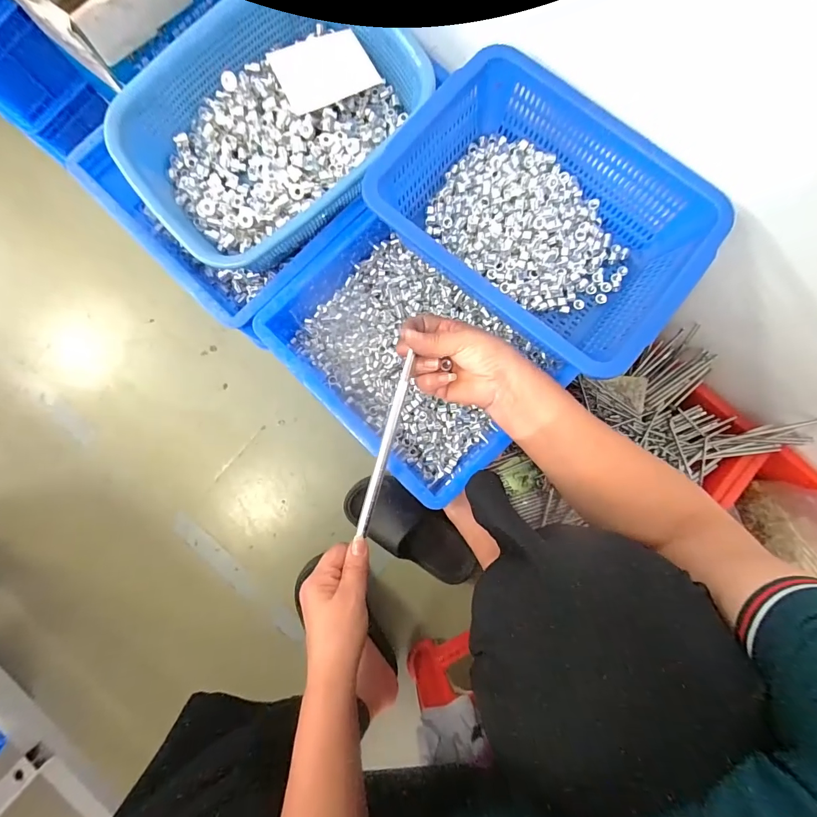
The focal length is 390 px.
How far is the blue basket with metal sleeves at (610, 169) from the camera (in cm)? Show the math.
Opposite edges: (424, 103), (669, 319)
True size ≈ 35.2 cm
Size in pixels = √((669 − 424)² + (319 − 103)²) = 327 px
Depth = focal length × true size / size in pixels = 390 × 35.2 / 327 = 42.0 cm
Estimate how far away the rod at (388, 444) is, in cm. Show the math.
Opposite edges: (412, 351), (359, 539)
True size ≈ 19.4 cm
Size in pixels = √((412 − 359)² + (539 − 351)²) = 195 px
Depth = focal length × true size / size in pixels = 390 × 19.4 / 195 = 38.8 cm
